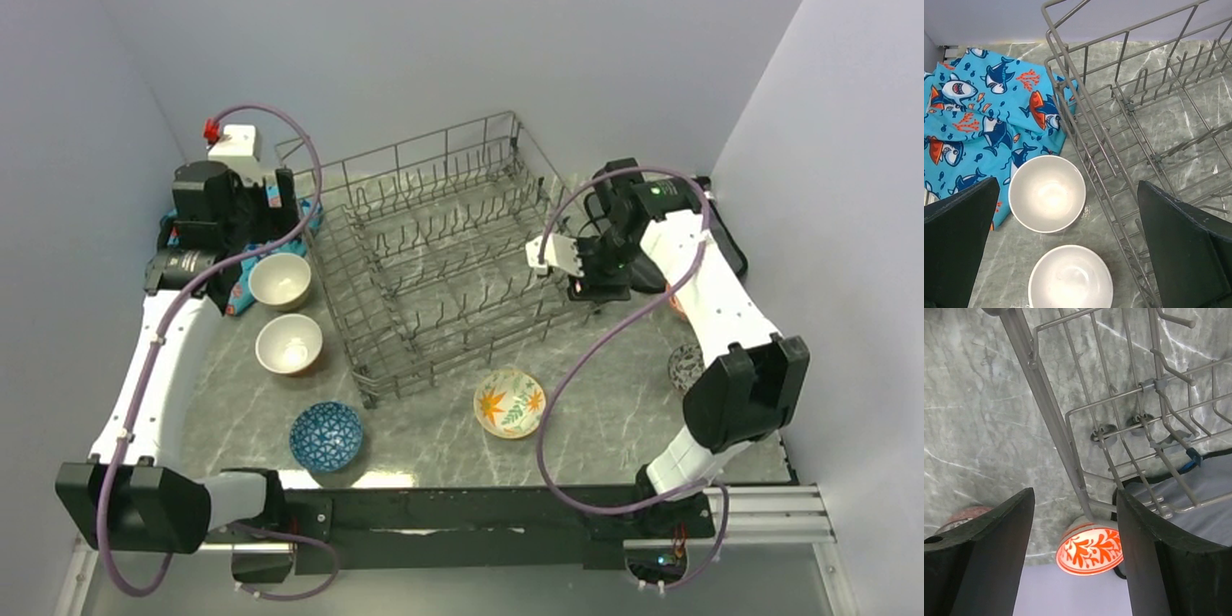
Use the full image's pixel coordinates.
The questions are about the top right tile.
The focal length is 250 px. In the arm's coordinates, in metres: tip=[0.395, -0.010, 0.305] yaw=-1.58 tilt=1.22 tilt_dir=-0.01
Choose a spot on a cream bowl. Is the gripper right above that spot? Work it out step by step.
Cream bowl: at (1047, 194)
Going straight down, the gripper lands at: (1075, 219)
Error right in the image ≈ -0.048 m
Error up in the image ≈ 0.046 m
Image right, in the arm's axes = (cos(yaw), sin(yaw)) = (cos(-1.58), sin(-1.58)) = (-0.009, -1.000)
Image up, in the arm's axes = (-sin(yaw), cos(yaw)) = (1.000, -0.009)
Move = error right · image right + error up · image up = -0.048 · (-0.009, -1.000) + 0.046 · (1.000, -0.009) = (0.046, 0.048) m
Target = tip + move = (0.395, -0.010) + (0.046, 0.048) = (0.441, 0.038) m
Length of the move = √(0.046² + 0.048²) = 0.066 m
Lined up (within 0.02 m)? 0.066 ≥ 0.02, so no
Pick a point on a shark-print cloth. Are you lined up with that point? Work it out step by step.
Shark-print cloth: at (968, 122)
Going straight down, the gripper lands at: (1075, 219)
Error right in the image ≈ -0.188 m
Error up in the image ≈ 0.164 m
Image right, in the arm's axes = (cos(yaw), sin(yaw)) = (cos(-1.58), sin(-1.58)) = (-0.009, -1.000)
Image up, in the arm's axes = (-sin(yaw), cos(yaw)) = (1.000, -0.009)
Move = error right · image right + error up · image up = -0.188 · (-0.009, -1.000) + 0.164 · (1.000, -0.009) = (0.166, 0.187) m
Target = tip + move = (0.395, -0.010) + (0.166, 0.187) = (0.561, 0.177) m
Length of the move = √(0.166² + 0.187²) = 0.250 m
Lined up (within 0.02 m)? 0.250 ≥ 0.02, so no
